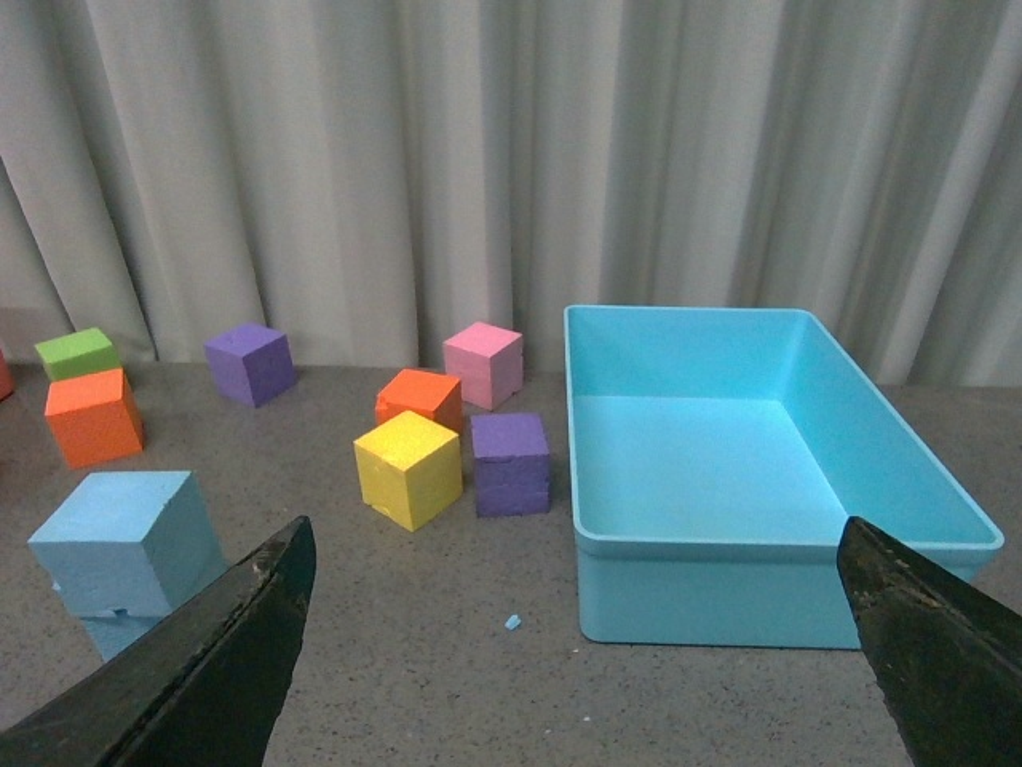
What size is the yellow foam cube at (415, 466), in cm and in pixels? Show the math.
Physical size ≈ 9.4 cm
Edges: (362, 498), (458, 441)
Apparent size = √((458 - 362)² + (498 - 441)²) = 112 px
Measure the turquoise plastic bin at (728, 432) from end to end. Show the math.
Physical size ≈ 27.8 cm
Edges: (572, 474), (955, 482)
Apparent size = √((955 - 572)² + (482 - 474)²) = 383 px
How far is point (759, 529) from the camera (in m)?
0.493
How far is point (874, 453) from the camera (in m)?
0.475
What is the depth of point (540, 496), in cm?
50.4
